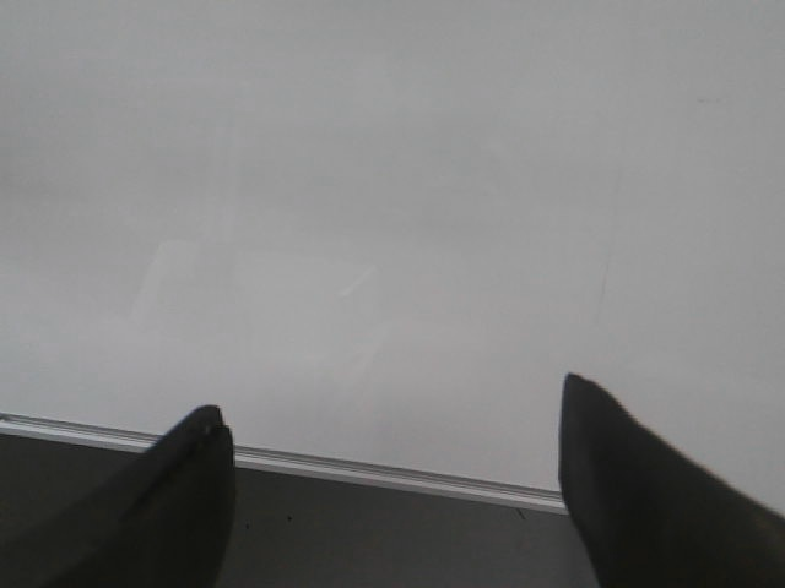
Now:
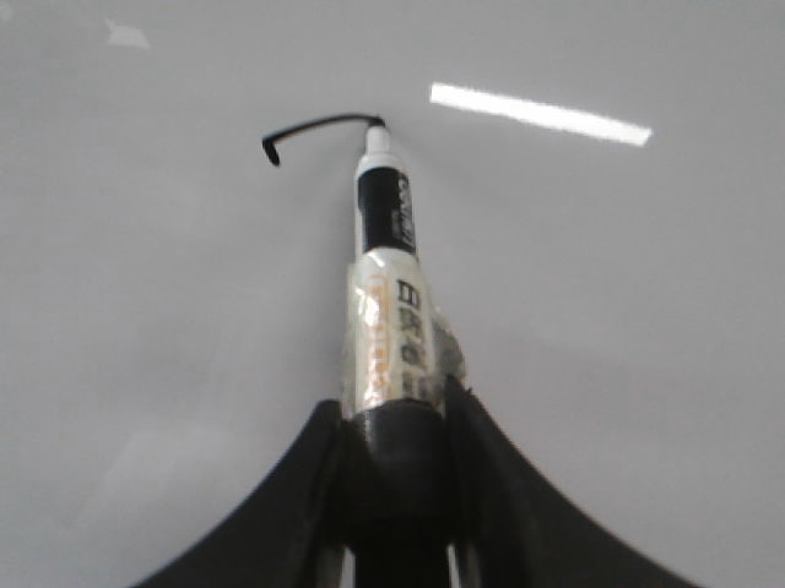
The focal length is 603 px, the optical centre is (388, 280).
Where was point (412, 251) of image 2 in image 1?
out of view
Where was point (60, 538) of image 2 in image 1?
[89, 210]
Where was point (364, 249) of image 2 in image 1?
out of view
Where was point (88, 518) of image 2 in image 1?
[106, 191]
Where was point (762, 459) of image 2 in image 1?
[566, 56]
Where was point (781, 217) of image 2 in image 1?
out of view
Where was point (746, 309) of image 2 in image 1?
out of view
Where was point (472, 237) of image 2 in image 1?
out of view
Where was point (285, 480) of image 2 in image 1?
on the gripper
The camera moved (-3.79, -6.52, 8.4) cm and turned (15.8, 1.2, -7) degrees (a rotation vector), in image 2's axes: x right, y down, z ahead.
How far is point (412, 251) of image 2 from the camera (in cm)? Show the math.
Same point in image 1: out of view, so can't triangulate
Depth ≈ 14.0 cm
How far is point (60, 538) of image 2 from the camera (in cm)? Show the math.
Same point in image 1: (89, 210)
Lens distortion: small
Without the rotation = (89, 210) rotated by (-15.8, -1.2, 7) degrees = (74, 340)
Parallax in y = 340 - 538 = -198 px
Pixels from centre = 340 - 280 = 60 px
Depth = (focal length · move down - pixels from centre · move ahead) / parallax = (603 · (-6.52) - 60 · 8.4) / (-198) = (-3931.56 - 504) / (-198) = -4435.56 / (-198) = 22.4 cm
